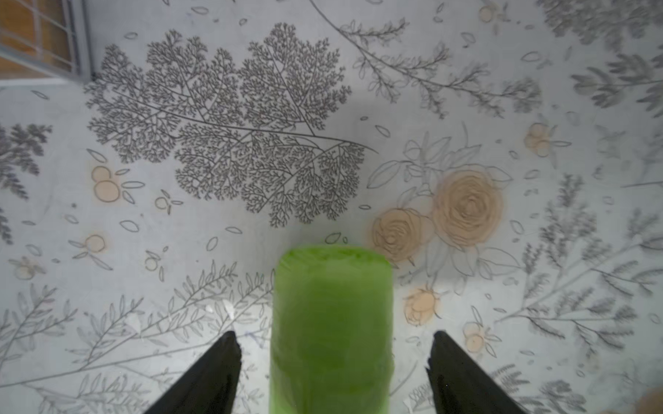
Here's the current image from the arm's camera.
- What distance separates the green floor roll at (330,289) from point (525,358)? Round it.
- 5 in
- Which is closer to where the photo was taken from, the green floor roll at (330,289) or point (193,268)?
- the green floor roll at (330,289)
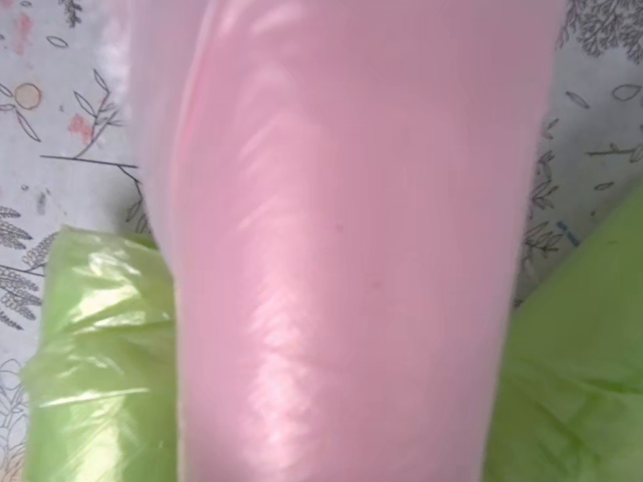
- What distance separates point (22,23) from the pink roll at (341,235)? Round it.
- 6 in
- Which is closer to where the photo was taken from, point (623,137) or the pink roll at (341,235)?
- the pink roll at (341,235)
